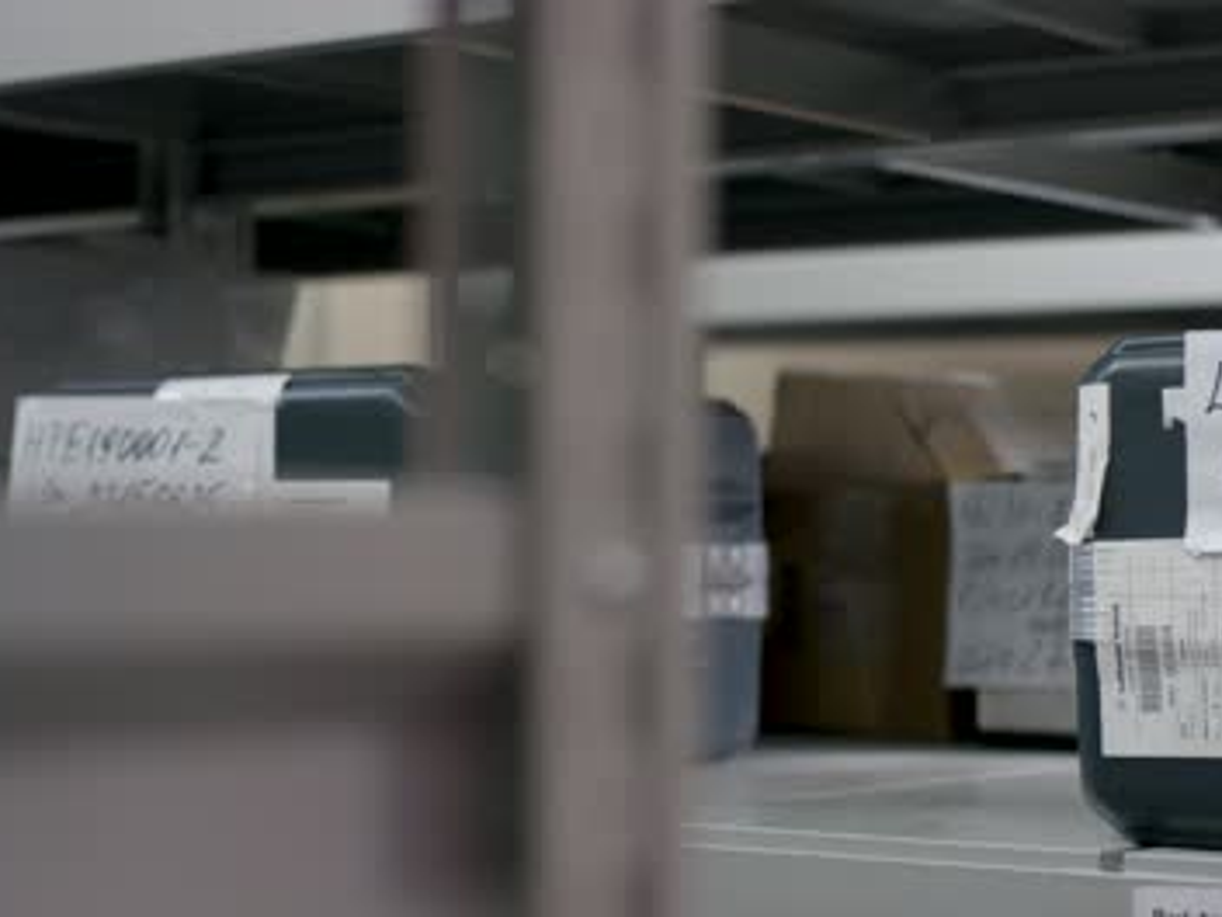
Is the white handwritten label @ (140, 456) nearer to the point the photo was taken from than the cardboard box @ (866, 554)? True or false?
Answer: true
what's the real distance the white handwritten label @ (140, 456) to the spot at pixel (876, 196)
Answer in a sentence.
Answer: The distance from the white handwritten label @ (140, 456) to the spot at pixel (876, 196) is 1.52 m.
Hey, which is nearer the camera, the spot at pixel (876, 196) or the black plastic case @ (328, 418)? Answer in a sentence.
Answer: Checking the spot at pixel (876, 196) against the black plastic case @ (328, 418), the one with less depth is the black plastic case @ (328, 418).
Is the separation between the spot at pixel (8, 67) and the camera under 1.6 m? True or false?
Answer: false
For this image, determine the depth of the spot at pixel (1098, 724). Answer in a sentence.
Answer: The photo places the spot at pixel (1098, 724) at a depth of 3.29 m.
